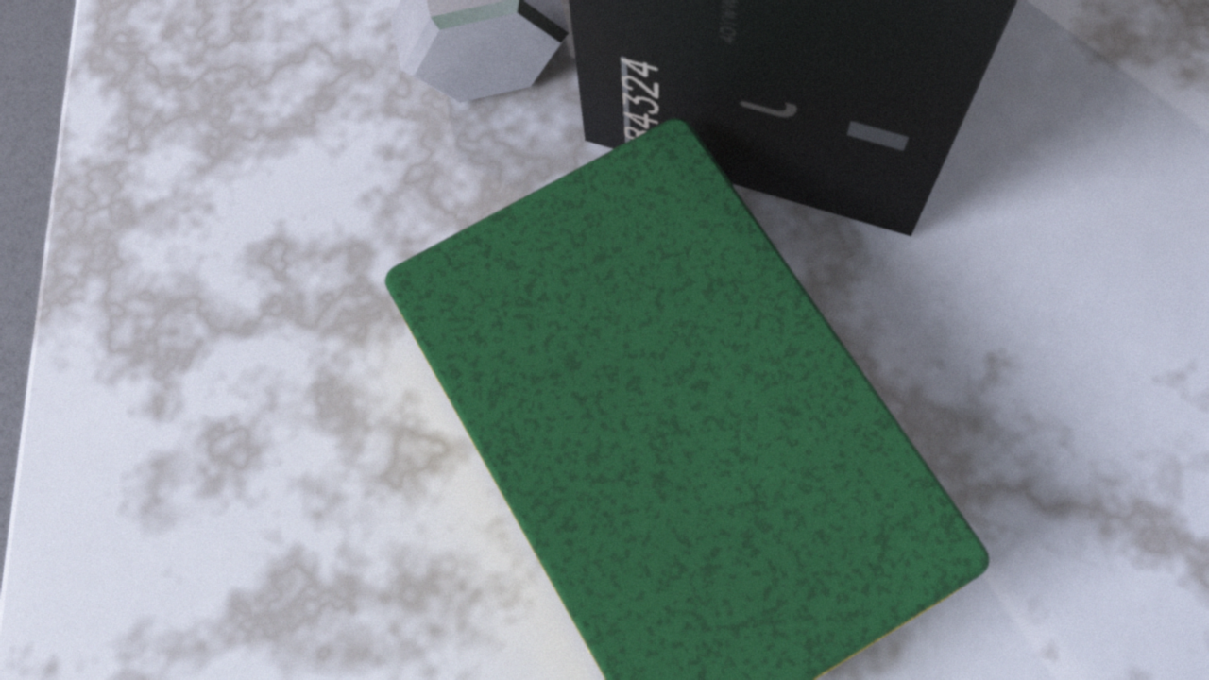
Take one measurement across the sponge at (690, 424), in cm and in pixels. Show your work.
Actual span ≈ 6.5 cm
Edges: (516, 522), (839, 341)
Span in pixels = sqrt((839 - 516)^2 + (522 - 341)^2) = 370 px
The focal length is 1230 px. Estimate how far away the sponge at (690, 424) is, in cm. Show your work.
Depth = focal length * actual span / span in pixels = 1230 * 6.5 / 370 = 21.6 cm
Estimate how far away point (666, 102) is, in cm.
23.9
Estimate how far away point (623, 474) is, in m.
0.210
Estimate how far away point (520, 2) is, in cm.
24.3
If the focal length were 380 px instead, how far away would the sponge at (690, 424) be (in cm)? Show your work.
Depth = focal length * actual span / span in pixels = 380 * 6.5 / 370 = 6.7 cm
